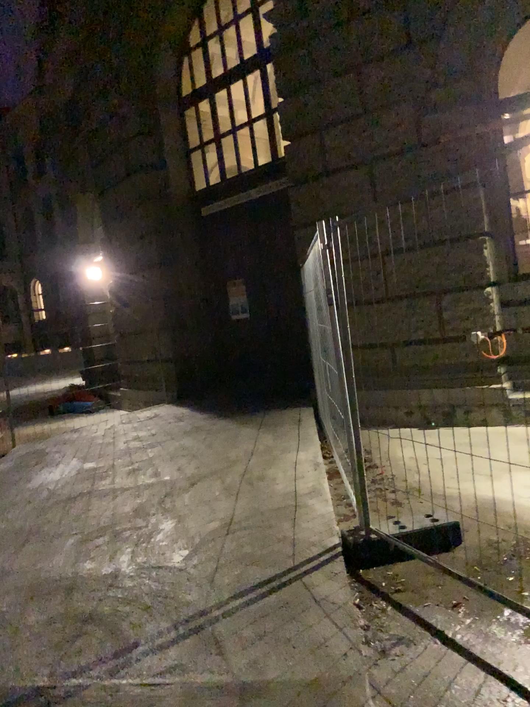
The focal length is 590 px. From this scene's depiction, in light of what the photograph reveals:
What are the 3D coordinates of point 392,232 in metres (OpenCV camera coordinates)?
(0.63, -0.56, 2.90)

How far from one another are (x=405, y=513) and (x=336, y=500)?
1.76 feet

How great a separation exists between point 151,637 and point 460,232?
2239 millimetres

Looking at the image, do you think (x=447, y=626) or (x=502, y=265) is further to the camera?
(x=447, y=626)

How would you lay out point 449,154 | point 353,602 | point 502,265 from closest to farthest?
point 502,265 < point 449,154 < point 353,602

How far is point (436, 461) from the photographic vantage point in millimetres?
2766

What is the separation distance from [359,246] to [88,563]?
2440mm

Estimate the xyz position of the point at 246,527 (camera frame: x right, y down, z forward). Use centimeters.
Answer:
(-12, 116, 376)

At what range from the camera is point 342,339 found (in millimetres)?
3477

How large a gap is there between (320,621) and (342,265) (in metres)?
1.85

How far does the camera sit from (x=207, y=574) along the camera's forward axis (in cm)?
321

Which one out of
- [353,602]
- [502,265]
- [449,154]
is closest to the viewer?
[502,265]

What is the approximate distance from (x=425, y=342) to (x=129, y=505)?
2.73 meters

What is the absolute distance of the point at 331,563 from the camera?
3.19 m

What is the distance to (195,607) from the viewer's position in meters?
2.88

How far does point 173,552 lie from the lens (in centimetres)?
353

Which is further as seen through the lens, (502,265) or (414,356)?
(414,356)

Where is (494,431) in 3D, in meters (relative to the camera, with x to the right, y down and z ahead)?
(0.93, 0.34, 2.38)

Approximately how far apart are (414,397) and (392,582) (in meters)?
0.98

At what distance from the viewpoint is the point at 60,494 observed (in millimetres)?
4969

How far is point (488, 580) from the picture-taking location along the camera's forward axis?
2693 millimetres

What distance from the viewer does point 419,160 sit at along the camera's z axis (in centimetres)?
263
